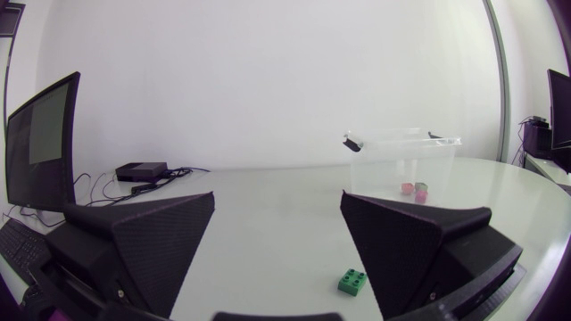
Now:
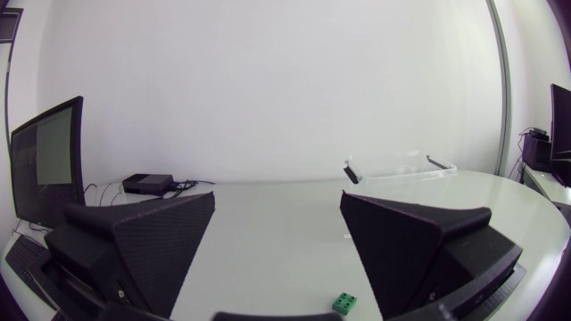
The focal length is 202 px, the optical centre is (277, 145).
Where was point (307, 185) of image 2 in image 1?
[305, 171]
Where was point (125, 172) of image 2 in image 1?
[118, 161]
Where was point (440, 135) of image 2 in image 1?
[439, 121]
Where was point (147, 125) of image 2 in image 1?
[142, 112]
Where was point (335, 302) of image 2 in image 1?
[342, 280]
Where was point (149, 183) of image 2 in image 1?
[142, 169]
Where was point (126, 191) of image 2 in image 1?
[119, 179]
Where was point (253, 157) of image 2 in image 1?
[249, 142]
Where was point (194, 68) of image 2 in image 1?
[190, 54]
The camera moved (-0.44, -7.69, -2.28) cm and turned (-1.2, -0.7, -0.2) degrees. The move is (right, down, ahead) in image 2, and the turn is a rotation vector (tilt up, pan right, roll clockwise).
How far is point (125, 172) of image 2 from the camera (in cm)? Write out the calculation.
Same point in image 1: (118, 161)
Lens distortion: too large to triangulate
Estimated depth ≈ 87.7 cm
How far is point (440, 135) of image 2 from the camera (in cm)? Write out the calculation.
Same point in image 1: (439, 121)
Lens distortion: too large to triangulate
Estimated depth ≈ 76.2 cm
